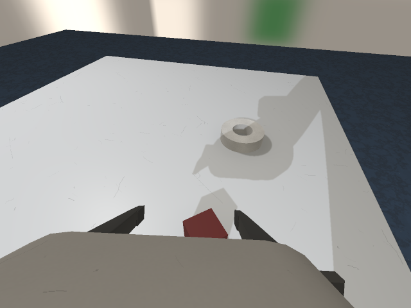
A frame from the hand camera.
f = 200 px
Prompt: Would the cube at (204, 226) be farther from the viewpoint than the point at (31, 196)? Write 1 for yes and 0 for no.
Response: 0

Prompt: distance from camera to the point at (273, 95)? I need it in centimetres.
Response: 45.4 centimetres.

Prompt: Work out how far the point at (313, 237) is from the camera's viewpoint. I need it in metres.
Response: 0.207 metres.

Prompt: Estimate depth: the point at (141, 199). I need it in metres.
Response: 0.239 metres.

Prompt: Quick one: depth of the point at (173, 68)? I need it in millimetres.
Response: 569 millimetres.

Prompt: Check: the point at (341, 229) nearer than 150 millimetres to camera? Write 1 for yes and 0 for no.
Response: 0

